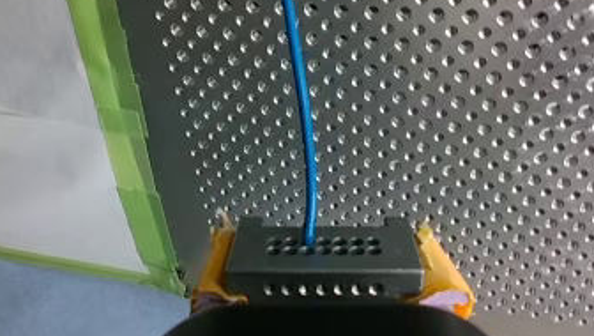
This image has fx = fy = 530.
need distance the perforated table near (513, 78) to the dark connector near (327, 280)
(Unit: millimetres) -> Around 279mm, point to point.
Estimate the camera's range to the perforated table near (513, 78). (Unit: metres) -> I'd estimate 0.34m.
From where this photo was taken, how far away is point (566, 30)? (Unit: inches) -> Looks like 12in.
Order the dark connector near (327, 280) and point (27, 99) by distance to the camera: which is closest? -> The dark connector near (327, 280) is nearer the lens.
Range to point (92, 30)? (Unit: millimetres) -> Depth: 406mm.
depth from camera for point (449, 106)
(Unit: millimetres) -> Maybe 366mm.
